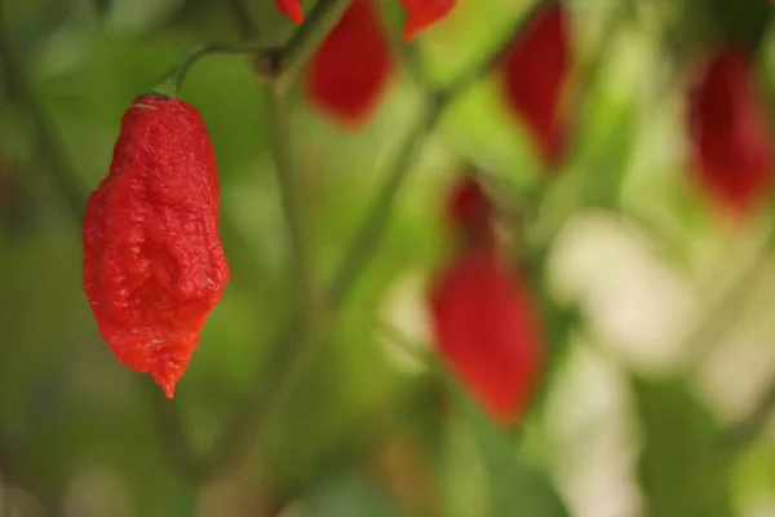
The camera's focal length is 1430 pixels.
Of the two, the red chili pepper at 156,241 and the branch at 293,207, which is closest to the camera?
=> the red chili pepper
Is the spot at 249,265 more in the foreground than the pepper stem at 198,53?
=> nope
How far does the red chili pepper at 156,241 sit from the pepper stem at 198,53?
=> roughly 1.5 inches
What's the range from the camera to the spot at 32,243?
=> roughly 18.7 inches
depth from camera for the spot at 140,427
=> roughly 19.5 inches
